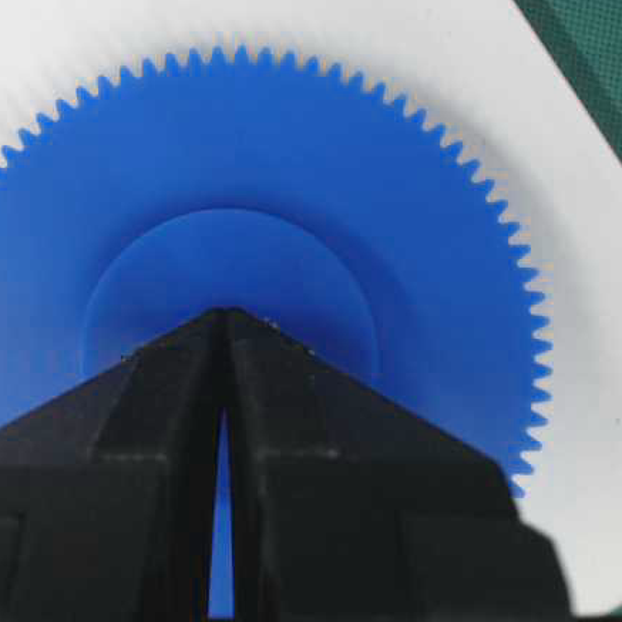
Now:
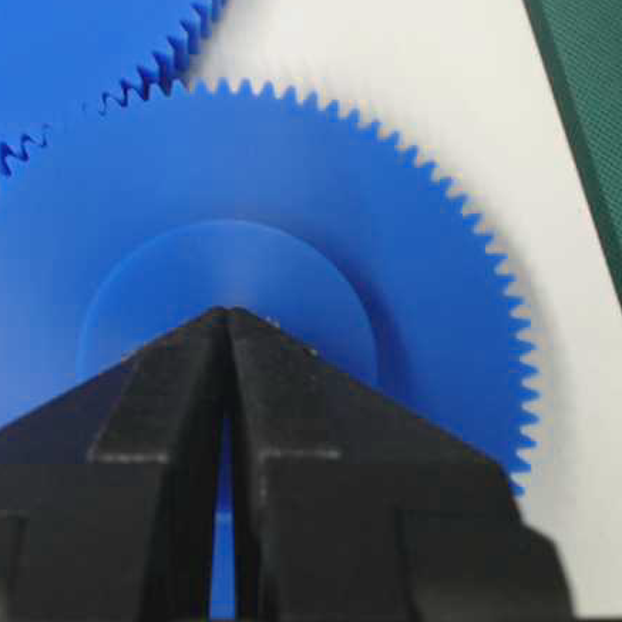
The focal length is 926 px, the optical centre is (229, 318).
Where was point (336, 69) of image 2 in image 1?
out of view
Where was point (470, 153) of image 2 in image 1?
out of view
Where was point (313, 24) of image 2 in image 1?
out of view
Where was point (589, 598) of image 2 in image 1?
out of view
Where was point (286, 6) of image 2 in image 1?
out of view
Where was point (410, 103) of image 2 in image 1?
out of view
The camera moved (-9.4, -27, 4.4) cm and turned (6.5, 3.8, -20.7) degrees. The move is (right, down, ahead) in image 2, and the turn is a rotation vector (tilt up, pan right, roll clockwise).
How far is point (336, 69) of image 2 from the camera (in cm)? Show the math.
Match in image 1: out of view, so can't triangulate
Depth ≈ 20.1 cm
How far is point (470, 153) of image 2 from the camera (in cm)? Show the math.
Match in image 1: out of view, so can't triangulate
Depth ≈ 19.7 cm
